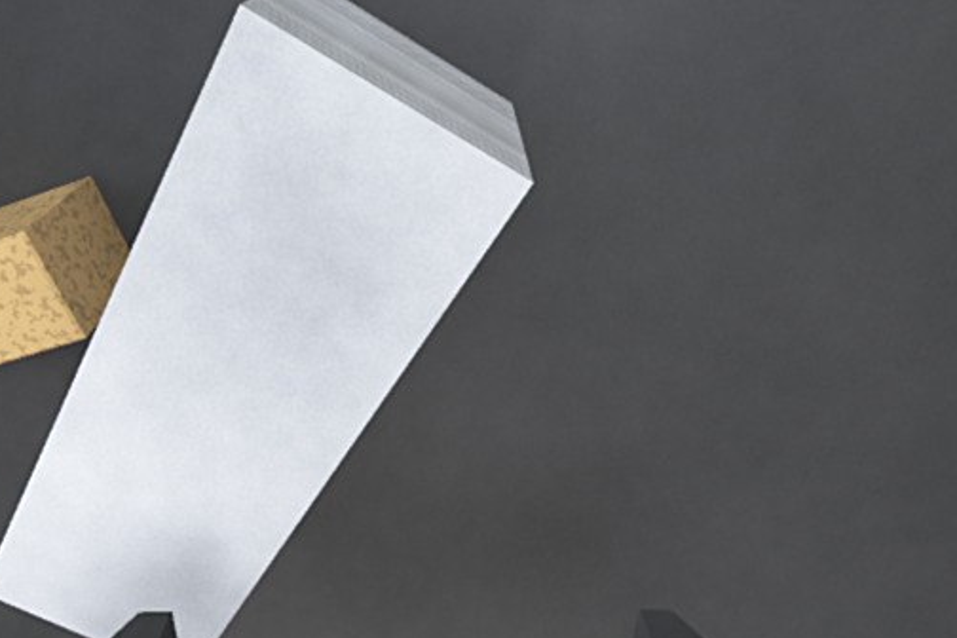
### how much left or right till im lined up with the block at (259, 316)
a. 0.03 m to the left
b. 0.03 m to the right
a.

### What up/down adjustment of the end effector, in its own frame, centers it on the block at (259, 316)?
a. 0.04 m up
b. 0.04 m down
a.

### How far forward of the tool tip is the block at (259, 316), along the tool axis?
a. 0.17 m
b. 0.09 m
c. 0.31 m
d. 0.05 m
d.

